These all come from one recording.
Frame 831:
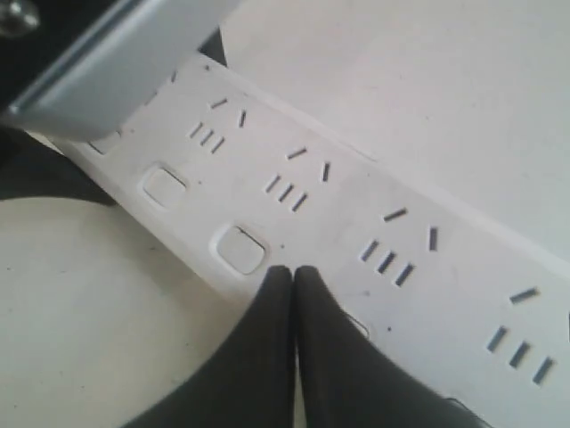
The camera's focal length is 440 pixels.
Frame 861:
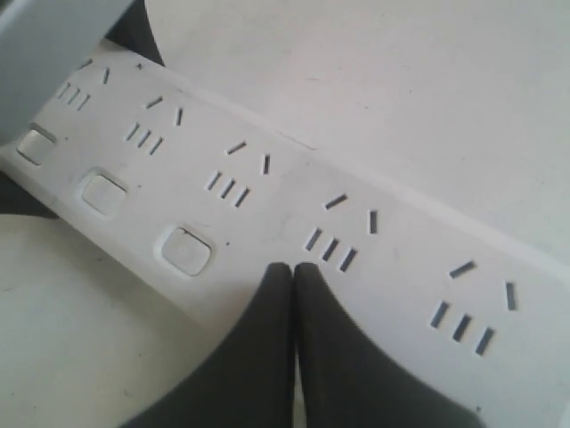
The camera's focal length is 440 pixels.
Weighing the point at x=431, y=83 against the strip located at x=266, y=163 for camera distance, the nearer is the strip located at x=266, y=163.
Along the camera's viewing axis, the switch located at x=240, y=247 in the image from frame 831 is 14.0cm out.
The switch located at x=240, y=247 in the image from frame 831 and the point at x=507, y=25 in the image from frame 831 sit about 15.8cm from each other.
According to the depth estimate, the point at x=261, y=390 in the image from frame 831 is 6.8cm from the camera.
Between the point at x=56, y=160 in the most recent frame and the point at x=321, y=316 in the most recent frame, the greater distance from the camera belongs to the point at x=56, y=160 in the most recent frame.
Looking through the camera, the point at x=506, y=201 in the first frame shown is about 16.4cm away.
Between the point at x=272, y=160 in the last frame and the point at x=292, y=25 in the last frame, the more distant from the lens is the point at x=292, y=25 in the last frame.
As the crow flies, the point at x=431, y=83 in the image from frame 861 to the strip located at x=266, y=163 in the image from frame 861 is 8.7cm.
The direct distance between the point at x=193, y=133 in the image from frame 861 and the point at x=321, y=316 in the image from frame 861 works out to 8.2cm.
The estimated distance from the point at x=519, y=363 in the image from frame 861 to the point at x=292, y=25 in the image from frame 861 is 16.7cm.
